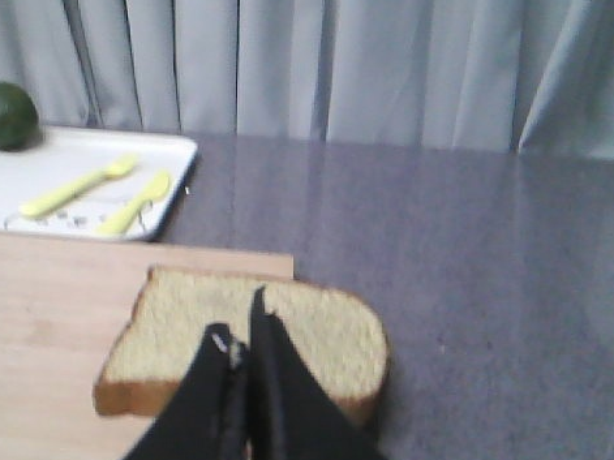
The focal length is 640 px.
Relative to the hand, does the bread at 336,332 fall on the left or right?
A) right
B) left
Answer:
A
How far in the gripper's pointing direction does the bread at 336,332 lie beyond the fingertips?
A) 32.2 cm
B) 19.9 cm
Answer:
B
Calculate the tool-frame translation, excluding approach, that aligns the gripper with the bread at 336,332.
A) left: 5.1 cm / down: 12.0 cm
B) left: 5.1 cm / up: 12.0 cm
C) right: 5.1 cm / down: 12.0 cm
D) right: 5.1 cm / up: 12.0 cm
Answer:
C
